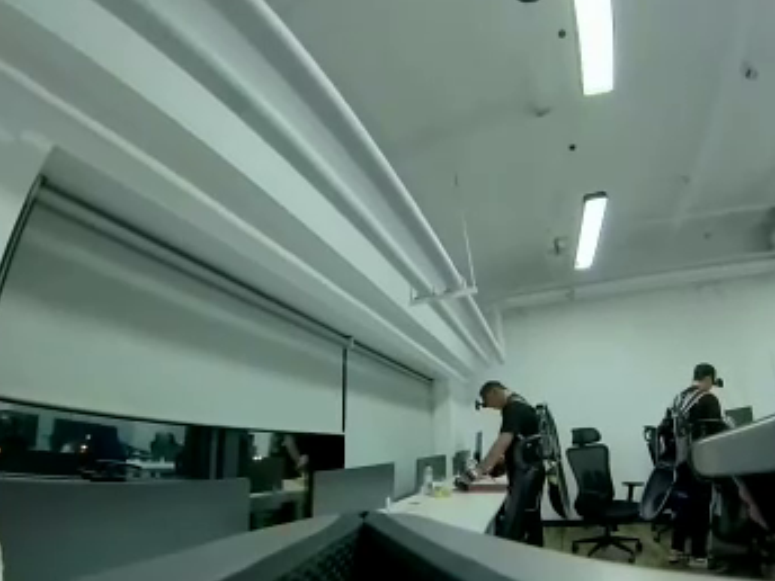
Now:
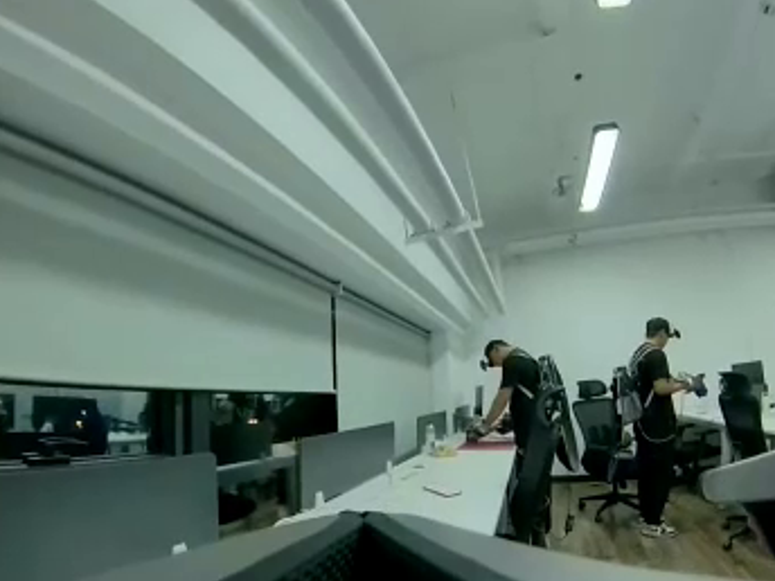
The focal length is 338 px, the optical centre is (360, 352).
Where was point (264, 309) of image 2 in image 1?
[285, 361]
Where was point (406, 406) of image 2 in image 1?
[408, 448]
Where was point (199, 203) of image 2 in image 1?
[238, 274]
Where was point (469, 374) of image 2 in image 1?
[469, 420]
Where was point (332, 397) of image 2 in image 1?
[340, 438]
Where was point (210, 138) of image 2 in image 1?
[250, 221]
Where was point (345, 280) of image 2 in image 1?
[356, 335]
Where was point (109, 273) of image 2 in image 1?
[166, 330]
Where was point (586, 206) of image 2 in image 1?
[582, 264]
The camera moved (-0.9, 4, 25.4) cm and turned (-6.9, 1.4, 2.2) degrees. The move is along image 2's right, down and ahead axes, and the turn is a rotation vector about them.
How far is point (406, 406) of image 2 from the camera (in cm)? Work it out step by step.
Same point in image 1: (408, 448)
Lens distortion: small
Without the rotation = (408, 448) rotated by (6.9, -1.4, -2.2) degrees = (401, 403)
Shift in x = 401 - 406 = -5 px, too small to triangulate
Depth ~ 273.4 cm
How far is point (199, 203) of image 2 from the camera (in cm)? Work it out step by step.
Same point in image 1: (238, 274)
Lens distortion: too large to triangulate
Depth ~ 104.3 cm
